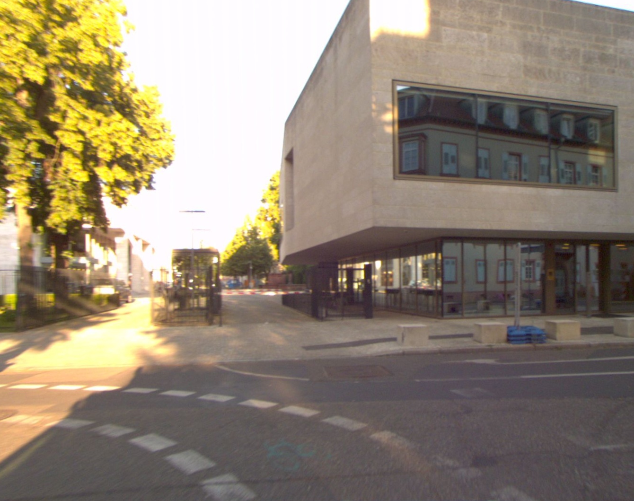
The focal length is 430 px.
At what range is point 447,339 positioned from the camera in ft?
38.3

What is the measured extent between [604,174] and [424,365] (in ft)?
99.0

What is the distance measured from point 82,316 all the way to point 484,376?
1882cm

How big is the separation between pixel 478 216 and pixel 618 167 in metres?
5.55

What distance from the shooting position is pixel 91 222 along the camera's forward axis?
21.6 m

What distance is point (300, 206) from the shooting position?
2133 centimetres

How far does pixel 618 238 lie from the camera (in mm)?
14691

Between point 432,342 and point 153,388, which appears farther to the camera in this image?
point 432,342

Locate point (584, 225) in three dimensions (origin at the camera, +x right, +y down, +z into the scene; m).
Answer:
(8.80, -0.81, 13.54)

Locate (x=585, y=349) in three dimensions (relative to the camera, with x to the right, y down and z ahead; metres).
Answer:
(6.65, 2.41, 9.92)

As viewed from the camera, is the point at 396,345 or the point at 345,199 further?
the point at 345,199

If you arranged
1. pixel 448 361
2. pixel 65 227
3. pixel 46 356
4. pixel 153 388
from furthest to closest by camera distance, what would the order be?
1. pixel 65 227
2. pixel 46 356
3. pixel 448 361
4. pixel 153 388

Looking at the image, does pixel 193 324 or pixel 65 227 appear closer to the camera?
pixel 193 324

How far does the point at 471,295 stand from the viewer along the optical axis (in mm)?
31382

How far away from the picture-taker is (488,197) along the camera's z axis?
12919 millimetres

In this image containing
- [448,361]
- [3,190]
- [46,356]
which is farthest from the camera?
[3,190]

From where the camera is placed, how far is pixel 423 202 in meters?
12.5

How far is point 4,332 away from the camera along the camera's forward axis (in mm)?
14974

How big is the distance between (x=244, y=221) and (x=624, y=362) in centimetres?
5401

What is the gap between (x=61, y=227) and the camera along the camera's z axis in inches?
818

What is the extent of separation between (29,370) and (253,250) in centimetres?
4838

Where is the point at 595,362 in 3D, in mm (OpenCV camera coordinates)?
(6164, 2435, 8838)

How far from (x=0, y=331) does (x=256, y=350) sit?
10.1 m
